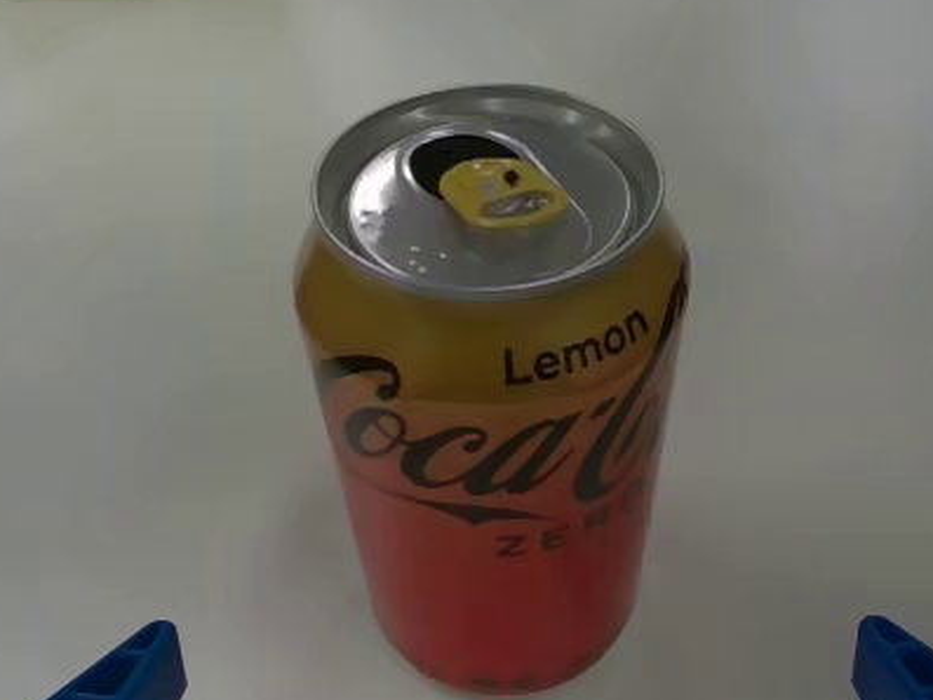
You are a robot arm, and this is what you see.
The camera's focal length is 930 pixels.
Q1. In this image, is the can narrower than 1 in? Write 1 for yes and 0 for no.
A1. 0

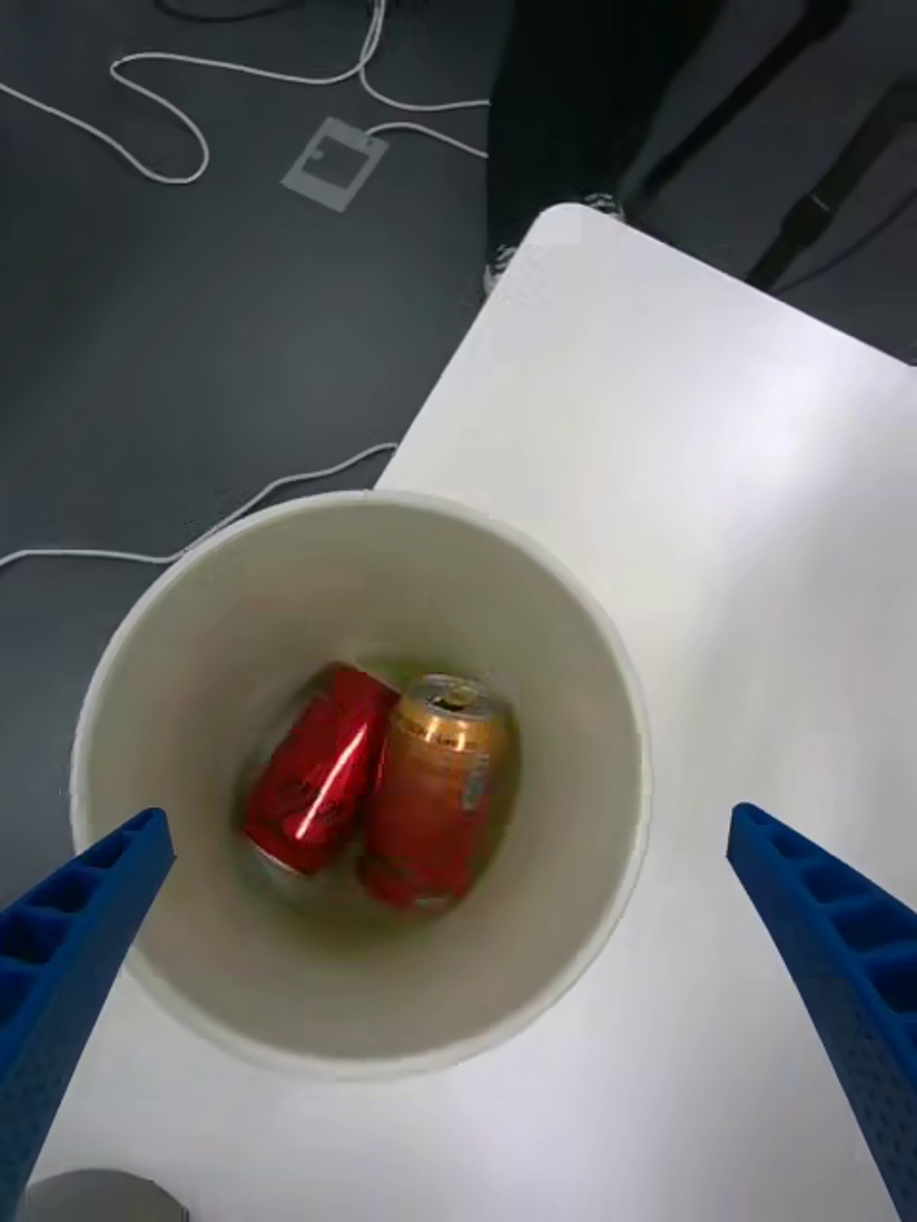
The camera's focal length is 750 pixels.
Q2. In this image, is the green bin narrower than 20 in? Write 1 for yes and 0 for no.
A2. 1

